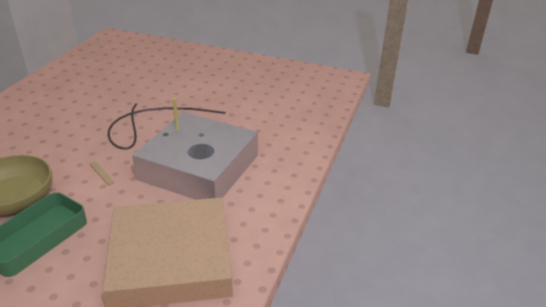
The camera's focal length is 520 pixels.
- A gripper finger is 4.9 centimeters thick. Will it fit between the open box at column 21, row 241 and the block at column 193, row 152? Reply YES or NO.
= YES
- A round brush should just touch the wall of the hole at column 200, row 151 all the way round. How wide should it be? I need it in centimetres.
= 4.0
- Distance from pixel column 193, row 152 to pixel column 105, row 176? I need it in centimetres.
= 13.8
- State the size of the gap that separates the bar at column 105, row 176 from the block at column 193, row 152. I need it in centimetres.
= 3.2
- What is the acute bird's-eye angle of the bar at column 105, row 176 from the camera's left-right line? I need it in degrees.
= 50
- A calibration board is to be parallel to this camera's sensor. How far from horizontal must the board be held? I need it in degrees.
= 54
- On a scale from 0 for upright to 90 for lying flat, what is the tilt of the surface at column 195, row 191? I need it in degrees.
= 0
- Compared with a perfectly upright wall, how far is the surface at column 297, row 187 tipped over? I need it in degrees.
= 90
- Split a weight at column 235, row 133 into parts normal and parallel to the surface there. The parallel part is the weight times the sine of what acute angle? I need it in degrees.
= 0
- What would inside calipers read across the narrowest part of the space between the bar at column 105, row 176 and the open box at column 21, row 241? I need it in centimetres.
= 6.7
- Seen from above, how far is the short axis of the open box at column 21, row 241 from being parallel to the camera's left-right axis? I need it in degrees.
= 33
